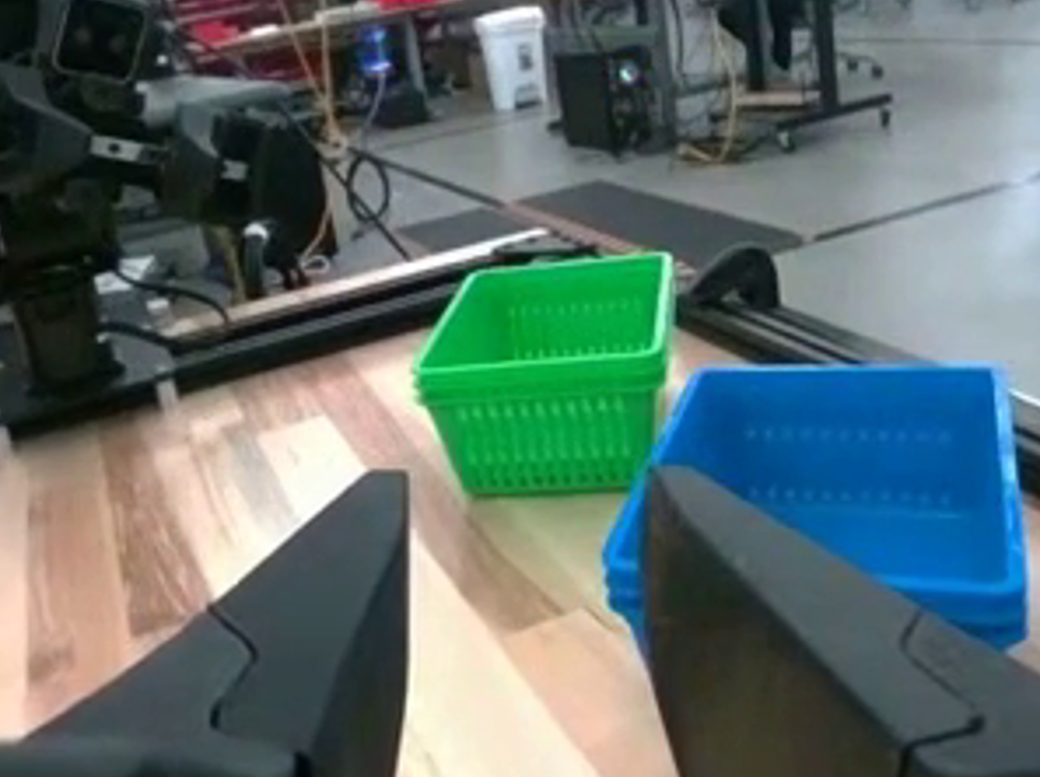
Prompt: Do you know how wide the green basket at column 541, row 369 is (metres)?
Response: About 0.111 metres.

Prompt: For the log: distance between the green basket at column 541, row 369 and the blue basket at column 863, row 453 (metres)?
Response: About 0.136 metres.

